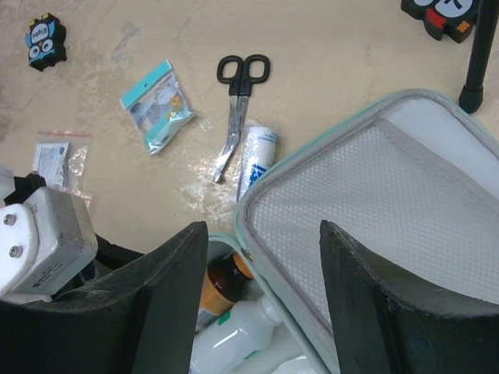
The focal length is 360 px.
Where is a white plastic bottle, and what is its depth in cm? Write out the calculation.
Pixel: (242, 331)
Edges: (218, 319), (245, 357)
Size in pixels = √((245 - 218)² + (357 - 319)²) = 47 px
Physical size ≈ 4.0 cm
Distance from the camera = focal length · physical size / size in pixels = 360 · 4.0 / 47 = 30.6 cm
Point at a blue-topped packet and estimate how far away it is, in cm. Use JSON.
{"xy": [159, 110], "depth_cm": 40.1}
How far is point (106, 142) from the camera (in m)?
0.442
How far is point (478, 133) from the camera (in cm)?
30.9
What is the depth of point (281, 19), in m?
0.391
